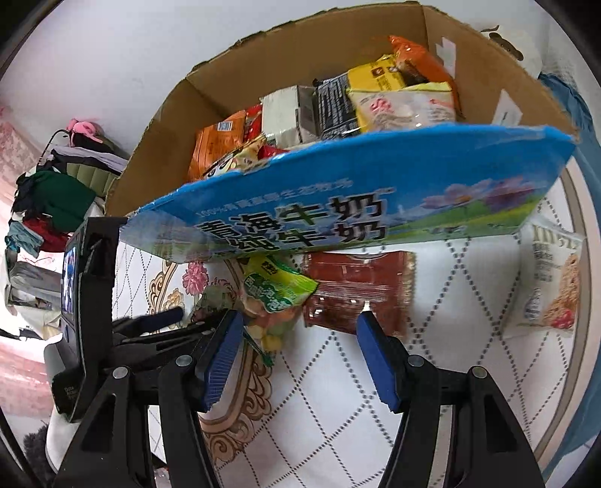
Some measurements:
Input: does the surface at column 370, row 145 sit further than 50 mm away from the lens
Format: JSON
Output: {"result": true}
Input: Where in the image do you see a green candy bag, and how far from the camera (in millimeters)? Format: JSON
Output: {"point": [275, 295], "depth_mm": 182}
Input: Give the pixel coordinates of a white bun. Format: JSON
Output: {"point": null}
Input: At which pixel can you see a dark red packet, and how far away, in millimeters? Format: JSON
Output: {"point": [356, 288], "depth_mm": 168}
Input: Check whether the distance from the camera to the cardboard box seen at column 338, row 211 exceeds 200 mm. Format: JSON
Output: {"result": false}
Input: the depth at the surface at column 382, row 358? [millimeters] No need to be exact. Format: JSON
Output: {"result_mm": 75}
